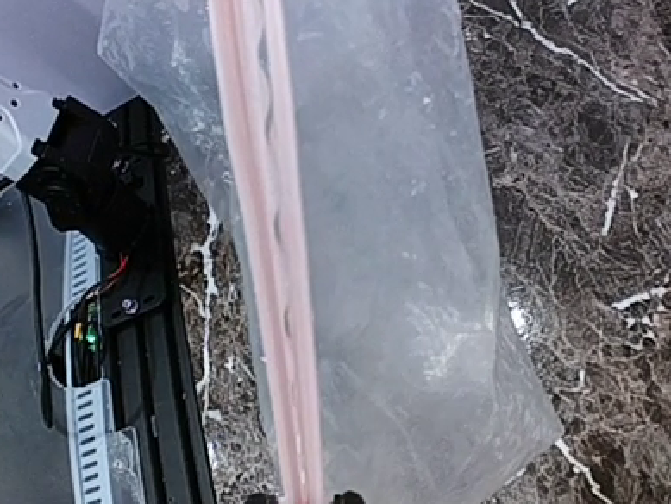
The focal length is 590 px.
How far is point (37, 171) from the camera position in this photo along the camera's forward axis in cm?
41.4

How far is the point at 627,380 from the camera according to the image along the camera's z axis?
33.3 centimetres

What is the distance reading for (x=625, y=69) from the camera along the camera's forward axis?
44.6 centimetres

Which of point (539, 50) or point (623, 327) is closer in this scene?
point (623, 327)

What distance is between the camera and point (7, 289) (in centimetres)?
57.7

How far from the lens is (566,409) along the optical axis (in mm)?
339

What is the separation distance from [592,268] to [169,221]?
36.9cm

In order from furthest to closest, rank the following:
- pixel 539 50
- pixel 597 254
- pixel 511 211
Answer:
pixel 539 50, pixel 511 211, pixel 597 254

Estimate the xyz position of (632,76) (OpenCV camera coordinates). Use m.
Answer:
(0.252, -0.143, 0.441)

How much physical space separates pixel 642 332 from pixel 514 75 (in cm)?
25.3

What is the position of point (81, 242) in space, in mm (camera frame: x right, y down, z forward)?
(-260, -8, 569)

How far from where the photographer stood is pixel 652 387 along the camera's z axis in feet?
1.06

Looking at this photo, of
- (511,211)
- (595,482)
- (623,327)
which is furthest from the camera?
(511,211)

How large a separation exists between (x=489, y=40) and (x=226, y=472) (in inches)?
17.04

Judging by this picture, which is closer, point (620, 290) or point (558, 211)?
point (620, 290)

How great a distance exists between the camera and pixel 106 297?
1.679ft

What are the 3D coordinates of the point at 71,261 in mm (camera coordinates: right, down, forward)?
(-267, 12, 559)

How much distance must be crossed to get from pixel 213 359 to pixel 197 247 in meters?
0.11

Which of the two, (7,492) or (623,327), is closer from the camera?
(623,327)

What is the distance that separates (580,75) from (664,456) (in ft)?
1.03

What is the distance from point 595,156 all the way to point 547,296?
122mm

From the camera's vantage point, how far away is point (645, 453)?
1.004 feet

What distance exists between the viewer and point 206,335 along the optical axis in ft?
1.50
